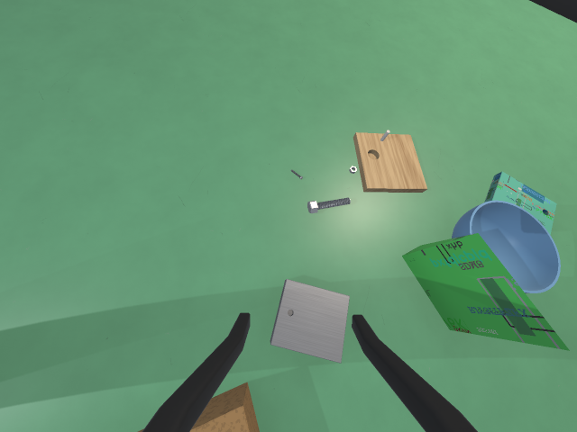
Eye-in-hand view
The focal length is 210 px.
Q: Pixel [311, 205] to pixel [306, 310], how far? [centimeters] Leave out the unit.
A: 12.7
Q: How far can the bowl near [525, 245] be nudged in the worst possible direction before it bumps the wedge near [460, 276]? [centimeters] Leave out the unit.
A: 1.9
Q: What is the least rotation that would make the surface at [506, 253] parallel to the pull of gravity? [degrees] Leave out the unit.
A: 43
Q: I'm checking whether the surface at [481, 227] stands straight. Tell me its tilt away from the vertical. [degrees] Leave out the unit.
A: 44
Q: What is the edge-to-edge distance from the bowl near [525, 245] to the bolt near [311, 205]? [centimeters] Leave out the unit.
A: 13.4
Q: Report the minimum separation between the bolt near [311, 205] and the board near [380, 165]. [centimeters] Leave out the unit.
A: 3.2
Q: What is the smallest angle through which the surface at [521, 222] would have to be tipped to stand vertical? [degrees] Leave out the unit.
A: 8
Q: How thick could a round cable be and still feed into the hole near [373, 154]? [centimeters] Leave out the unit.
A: 1.9
